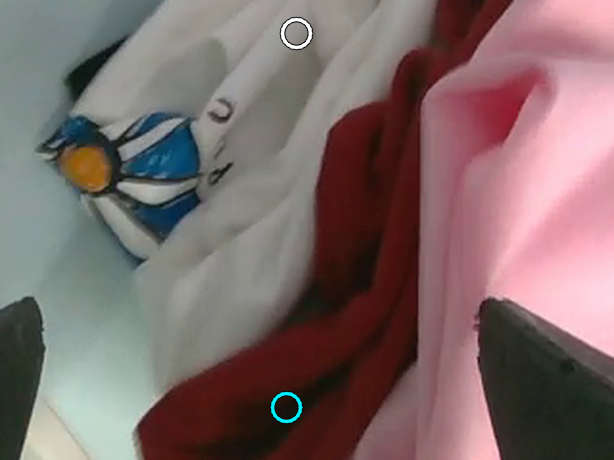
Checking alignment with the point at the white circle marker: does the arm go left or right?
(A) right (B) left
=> (A) right
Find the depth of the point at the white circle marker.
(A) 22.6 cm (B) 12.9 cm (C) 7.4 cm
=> (A) 22.6 cm
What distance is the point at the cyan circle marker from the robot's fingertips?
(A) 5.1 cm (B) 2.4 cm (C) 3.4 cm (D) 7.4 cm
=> (A) 5.1 cm
